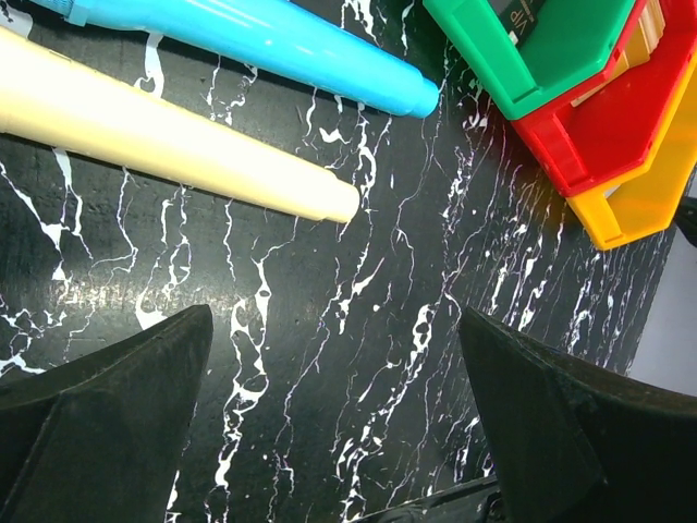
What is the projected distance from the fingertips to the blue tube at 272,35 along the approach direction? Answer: 5.0 inches
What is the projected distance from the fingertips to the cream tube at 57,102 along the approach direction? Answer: 2.5 inches
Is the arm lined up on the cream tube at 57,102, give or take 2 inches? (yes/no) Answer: no
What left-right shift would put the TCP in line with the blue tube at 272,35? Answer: left 1.2 inches
